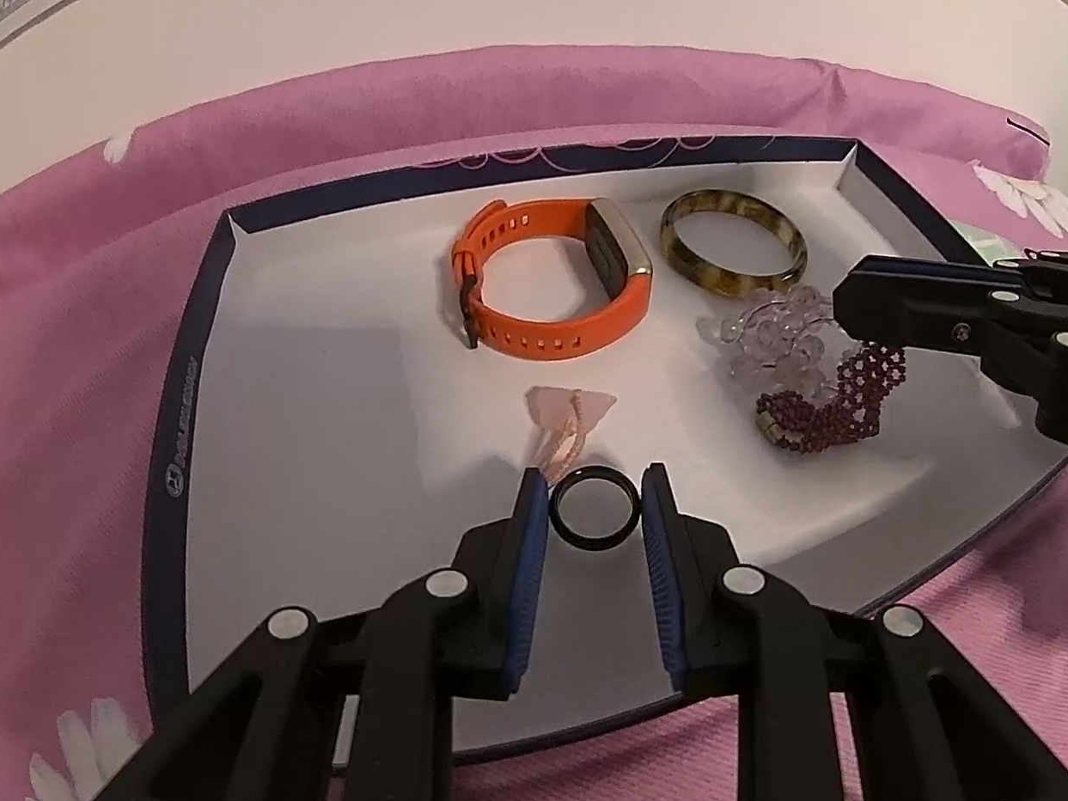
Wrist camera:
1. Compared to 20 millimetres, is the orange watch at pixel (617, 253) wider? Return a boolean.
true
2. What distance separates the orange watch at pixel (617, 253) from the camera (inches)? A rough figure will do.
7 inches
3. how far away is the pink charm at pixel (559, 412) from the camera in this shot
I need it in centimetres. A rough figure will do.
15 centimetres
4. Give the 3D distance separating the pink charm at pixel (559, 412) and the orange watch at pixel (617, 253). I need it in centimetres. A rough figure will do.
6 centimetres
